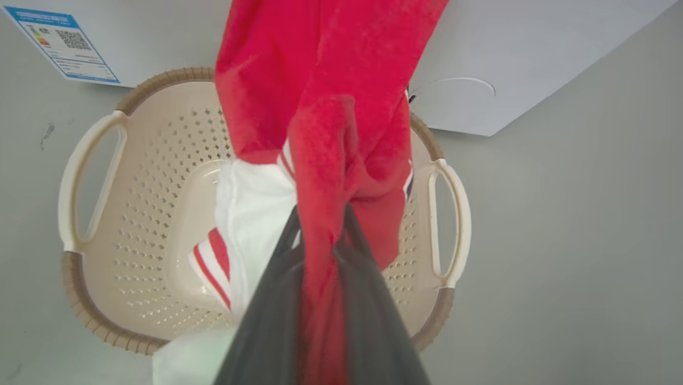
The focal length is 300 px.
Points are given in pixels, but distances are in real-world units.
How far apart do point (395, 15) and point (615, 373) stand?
549 millimetres

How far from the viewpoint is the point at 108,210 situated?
241mm

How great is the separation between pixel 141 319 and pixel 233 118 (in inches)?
7.92

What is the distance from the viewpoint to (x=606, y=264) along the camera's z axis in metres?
0.467

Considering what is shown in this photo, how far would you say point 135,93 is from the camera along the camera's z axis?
9.87 inches

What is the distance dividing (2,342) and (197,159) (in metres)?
0.291

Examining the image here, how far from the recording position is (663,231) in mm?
508

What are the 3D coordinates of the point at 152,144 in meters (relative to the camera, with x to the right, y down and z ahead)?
(-0.189, -0.048, 0.292)

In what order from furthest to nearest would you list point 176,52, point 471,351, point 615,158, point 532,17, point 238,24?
point 615,158, point 471,351, point 176,52, point 532,17, point 238,24

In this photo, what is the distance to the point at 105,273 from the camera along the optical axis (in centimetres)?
23.0

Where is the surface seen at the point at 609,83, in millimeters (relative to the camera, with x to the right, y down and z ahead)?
(545, -223, 614)

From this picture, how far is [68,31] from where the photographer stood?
11.53 inches

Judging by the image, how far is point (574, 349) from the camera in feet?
1.355

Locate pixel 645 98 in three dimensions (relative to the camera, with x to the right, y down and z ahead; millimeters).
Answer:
(634, -196, 622)

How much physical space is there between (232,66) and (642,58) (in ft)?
3.003

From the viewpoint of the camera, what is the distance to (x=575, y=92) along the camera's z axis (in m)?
0.586

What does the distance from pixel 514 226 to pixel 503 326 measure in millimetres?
144

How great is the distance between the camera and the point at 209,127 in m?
0.335

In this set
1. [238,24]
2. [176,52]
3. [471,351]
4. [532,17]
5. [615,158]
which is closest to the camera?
[238,24]

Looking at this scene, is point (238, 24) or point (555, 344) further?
point (555, 344)

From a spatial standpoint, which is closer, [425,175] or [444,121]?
[425,175]

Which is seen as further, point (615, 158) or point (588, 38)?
point (615, 158)

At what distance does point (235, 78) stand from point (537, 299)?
1.554 ft
